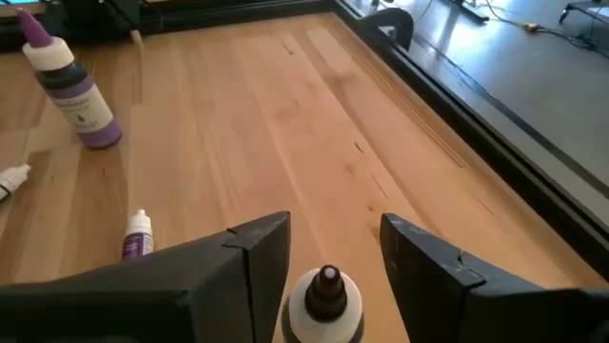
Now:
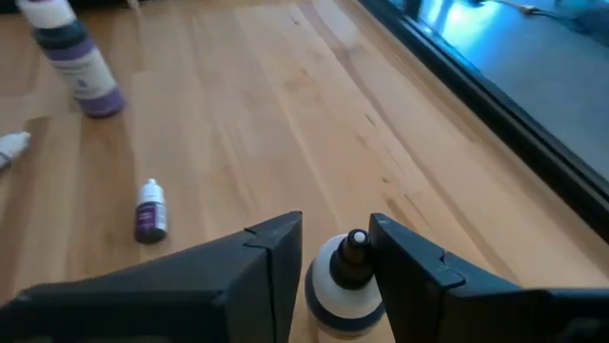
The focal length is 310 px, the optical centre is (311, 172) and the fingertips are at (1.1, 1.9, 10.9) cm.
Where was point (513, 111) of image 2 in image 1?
[497, 136]
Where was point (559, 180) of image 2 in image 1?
[544, 205]
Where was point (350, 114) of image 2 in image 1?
[339, 143]
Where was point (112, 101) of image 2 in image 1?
[109, 133]
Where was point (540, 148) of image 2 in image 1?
[524, 172]
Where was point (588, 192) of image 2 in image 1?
[572, 218]
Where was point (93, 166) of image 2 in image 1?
[88, 196]
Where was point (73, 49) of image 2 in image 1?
[72, 88]
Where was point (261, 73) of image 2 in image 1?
[253, 103]
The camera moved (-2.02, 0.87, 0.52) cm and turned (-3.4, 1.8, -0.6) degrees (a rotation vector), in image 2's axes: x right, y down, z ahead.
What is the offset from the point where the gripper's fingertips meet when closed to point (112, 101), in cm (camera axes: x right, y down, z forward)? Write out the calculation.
Match in image 1: (109, 133)
Lens distortion: small
Without the rotation = (109, 133) rotated by (3.4, -1.8, 0.6) degrees = (93, 111)
Shift in x = 93 - 112 = -19 px
Pixels from centre = 93 - 311 = -218 px
Depth = (focal length · move right - pixels from centre · move ahead) / shift = (310 · (-2.02) - (-218) · 0.52) / (-19) = (-626.2 - (-113.36)) / (-19) = -512.84 / (-19) = 27.0 cm
Right of the camera ≈ -17.5 cm
Down from the camera ≈ -6.2 cm
Offset = (right, down, depth) - fingertips = (-17.5, -6.2, 27.0) - (1.1, 1.9, 10.9) = (-18.6, -8.1, 16.1) cm
Would closing now pinch that exact spot? no
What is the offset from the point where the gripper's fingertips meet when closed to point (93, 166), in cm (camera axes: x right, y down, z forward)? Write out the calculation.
Match in image 1: (88, 196)
Lens distortion: small
Without the rotation = (88, 196) rotated by (3.4, -1.8, 0.6) degrees = (73, 175)
Shift in x = 73 - 93 = -20 px
Pixels from centre = 73 - 311 = -238 px
Depth = (focal length · move right - pixels from centre · move ahead) / shift = (310 · (-2.02) - (-238) · 0.52) / (-20) = (-626.2 - (-123.76)) / (-20) = -502.44 / (-20) = 25.1 cm
Right of the camera = (x - centre x) · depth / focal length = (93 - 311) · 25.1 / 310 = -17.7 cm
Down from the camera = (y - centre y) · depth / focal length = (166 - 172) · 25.1 / 310 = -0.5 cm
Offset = (right, down, depth) - fingertips = (-17.7, -0.5, 25.1) - (1.1, 1.9, 10.9) = (-18.8, -2.4, 14.2) cm
Would closing now pinch that exact spot? no
